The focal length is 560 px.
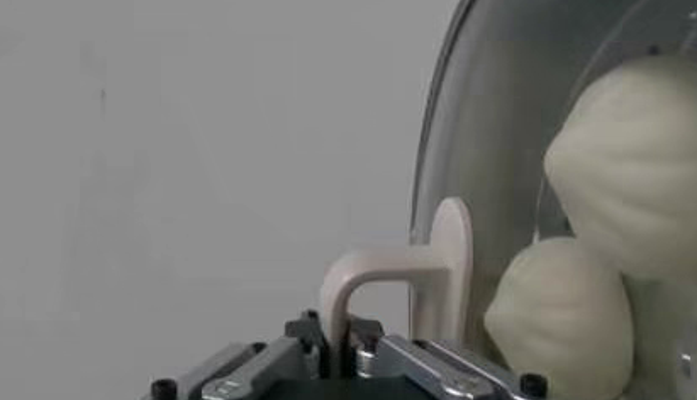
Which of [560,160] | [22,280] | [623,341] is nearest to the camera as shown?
[560,160]

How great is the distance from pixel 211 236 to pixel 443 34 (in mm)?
276

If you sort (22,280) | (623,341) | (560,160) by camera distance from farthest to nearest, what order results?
1. (22,280)
2. (623,341)
3. (560,160)

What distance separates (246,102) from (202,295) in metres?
0.18

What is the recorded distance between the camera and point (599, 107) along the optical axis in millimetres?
201

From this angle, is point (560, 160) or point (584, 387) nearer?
point (560, 160)

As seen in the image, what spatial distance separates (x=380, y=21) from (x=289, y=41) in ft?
0.28

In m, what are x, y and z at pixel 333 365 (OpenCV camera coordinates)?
(-0.006, 0.064, 0.218)

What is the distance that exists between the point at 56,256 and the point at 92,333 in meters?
0.08

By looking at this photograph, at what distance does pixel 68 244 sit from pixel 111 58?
0.17 metres

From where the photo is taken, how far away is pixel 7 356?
475mm

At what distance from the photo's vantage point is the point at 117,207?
1.584ft

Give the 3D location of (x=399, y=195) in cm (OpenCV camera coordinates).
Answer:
(4.5, -0.4, 51.5)

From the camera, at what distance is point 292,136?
1.644 ft

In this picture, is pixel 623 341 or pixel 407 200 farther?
pixel 407 200

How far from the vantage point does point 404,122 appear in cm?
51.0

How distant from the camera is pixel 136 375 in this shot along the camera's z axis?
0.49m

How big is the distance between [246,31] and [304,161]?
128 mm

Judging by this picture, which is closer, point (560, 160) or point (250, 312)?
point (560, 160)

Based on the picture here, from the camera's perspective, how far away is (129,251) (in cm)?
48.6

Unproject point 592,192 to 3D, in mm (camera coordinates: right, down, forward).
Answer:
(84, -3, 200)

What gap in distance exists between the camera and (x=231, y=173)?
495 mm

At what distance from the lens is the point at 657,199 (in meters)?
0.18
